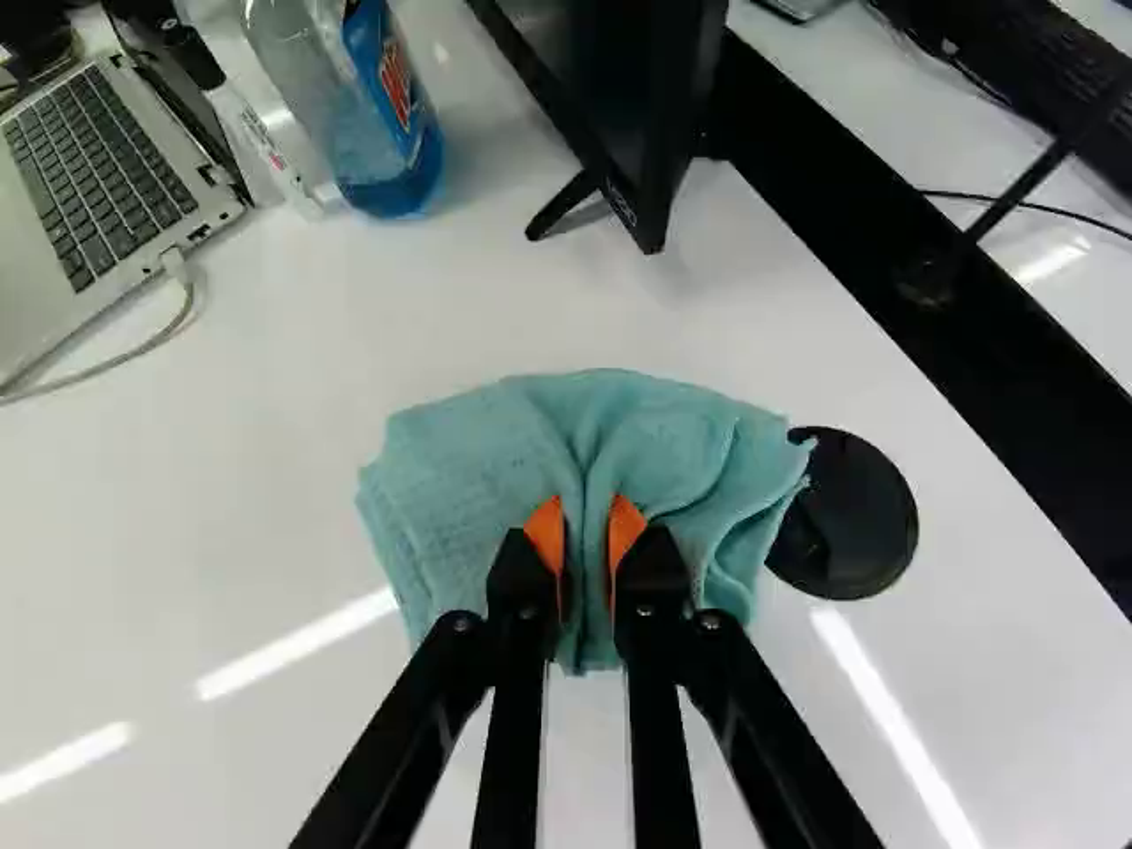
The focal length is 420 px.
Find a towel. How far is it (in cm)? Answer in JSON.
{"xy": [467, 485], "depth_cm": 20.0}
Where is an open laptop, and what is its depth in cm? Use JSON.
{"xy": [107, 197], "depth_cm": 30.1}
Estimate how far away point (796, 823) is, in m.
0.080
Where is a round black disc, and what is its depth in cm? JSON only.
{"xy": [846, 515], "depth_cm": 21.4}
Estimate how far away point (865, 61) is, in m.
0.317
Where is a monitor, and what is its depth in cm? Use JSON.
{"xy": [611, 91], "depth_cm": 18.6}
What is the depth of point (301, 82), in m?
0.212
